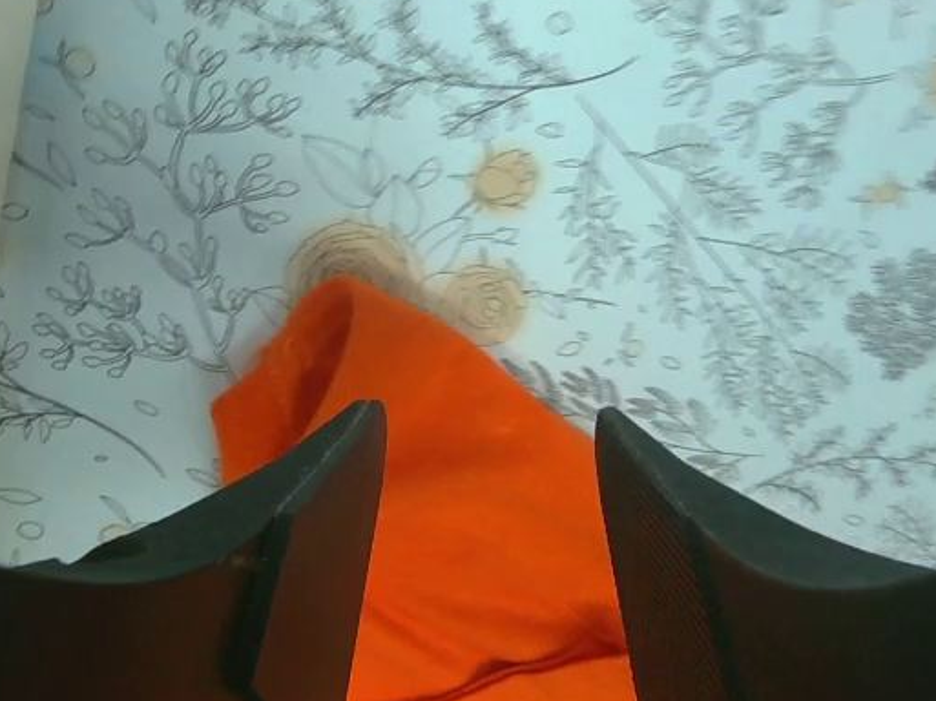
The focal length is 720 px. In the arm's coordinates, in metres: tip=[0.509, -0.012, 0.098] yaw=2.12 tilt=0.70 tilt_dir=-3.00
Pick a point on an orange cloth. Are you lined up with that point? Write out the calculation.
Orange cloth: at (491, 599)
Where the gripper would land if lowered straight down: (421, 349)
Gap right in the image ≈ 0.024 m
Gap up in the image ≈ -0.092 m
Image right, in the arm's axes = (cos(yaw), sin(yaw)) = (cos(2.12), sin(2.12)) = (-0.522, 0.853)
Image up, in the arm's axes = (-sin(yaw), cos(yaw)) = (-0.853, -0.522)
Move = gap right · image right + gap up · image up = 0.024 · (-0.522, 0.853) + (-0.092) · (-0.853, -0.522) = (0.066, 0.068) m
New position = tip + move = (0.509, -0.012) + (0.066, 0.068) = (0.575, 0.056) m
Length of the move = √(0.066² + 0.068²) = 0.095 m
Lined up (within 0.02 m)? 0.095 ≥ 0.02, so no
